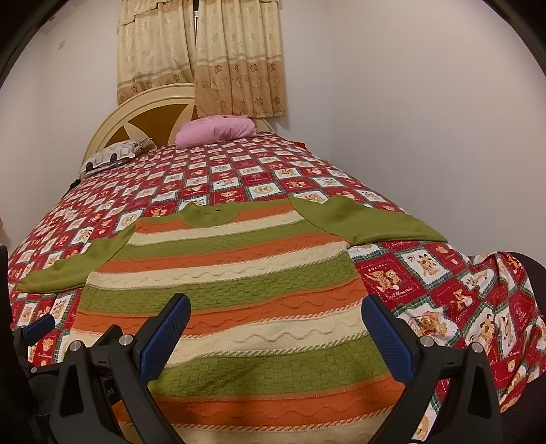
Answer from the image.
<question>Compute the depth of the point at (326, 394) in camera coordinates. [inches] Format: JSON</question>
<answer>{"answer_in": 5.9}</answer>
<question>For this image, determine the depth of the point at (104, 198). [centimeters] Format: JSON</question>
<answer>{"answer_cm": 62.6}</answer>
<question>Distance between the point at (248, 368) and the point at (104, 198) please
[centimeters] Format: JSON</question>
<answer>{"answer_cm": 84.2}</answer>
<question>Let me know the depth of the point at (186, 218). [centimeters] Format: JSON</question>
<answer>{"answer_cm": 42.8}</answer>
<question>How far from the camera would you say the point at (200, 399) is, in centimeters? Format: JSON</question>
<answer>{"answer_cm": 14.3}</answer>
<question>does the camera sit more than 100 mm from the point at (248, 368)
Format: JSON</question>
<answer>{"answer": true}</answer>
